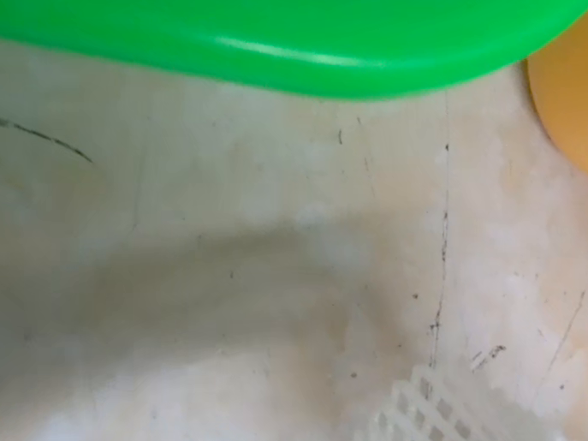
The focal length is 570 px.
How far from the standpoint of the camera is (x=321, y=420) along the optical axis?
0.559ft

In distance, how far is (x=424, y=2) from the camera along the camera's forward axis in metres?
0.078

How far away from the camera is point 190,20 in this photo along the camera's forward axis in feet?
0.231

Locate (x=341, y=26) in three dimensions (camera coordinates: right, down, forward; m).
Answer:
(0.007, -0.023, 0.074)

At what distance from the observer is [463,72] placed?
81 millimetres

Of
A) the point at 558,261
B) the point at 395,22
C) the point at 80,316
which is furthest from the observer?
the point at 558,261

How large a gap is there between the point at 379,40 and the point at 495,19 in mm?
19

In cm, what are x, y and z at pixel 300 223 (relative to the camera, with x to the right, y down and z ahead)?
(0.4, 0.1, 17.2)

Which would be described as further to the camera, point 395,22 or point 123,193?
point 123,193

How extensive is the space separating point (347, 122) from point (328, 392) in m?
0.076

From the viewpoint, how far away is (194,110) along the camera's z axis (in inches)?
6.57

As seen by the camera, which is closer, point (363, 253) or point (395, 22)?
point (395, 22)

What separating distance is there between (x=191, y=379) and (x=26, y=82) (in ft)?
0.262

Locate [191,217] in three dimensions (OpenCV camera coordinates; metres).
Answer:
(-0.026, 0.000, 0.165)

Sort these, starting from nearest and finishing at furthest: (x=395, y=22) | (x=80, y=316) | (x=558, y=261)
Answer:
(x=395, y=22) < (x=80, y=316) < (x=558, y=261)

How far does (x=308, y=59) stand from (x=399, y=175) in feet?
0.363

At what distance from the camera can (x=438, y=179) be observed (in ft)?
0.599

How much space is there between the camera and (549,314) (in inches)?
7.48

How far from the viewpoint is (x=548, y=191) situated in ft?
0.630

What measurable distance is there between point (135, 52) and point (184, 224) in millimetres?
96

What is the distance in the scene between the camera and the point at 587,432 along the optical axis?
19.1cm

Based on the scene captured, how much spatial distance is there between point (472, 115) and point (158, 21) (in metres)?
0.138
